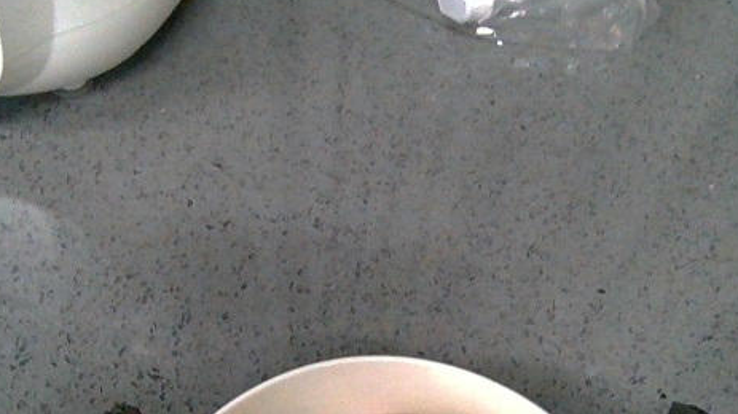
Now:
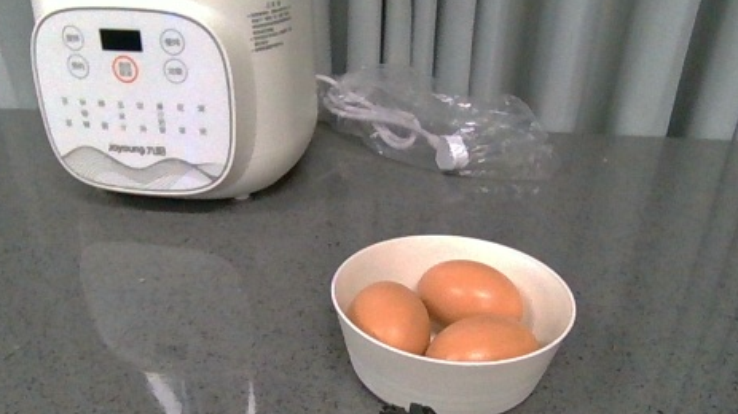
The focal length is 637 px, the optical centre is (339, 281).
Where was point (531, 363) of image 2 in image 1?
out of view
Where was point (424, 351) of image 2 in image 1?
out of view
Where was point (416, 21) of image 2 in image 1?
out of view
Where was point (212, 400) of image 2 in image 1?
out of view
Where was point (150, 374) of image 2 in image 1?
out of view
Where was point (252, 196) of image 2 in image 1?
[91, 84]
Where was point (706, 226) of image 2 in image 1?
out of view
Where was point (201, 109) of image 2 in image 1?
out of view
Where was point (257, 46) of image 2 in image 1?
out of view
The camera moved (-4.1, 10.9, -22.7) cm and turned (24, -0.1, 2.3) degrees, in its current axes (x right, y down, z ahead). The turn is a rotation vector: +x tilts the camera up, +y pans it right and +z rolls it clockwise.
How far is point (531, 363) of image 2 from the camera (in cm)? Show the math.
In image 1: out of view, so can't triangulate
Estimated depth ≈ 27.6 cm
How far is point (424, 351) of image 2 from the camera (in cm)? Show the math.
In image 1: out of view, so can't triangulate
Estimated depth ≈ 30.9 cm
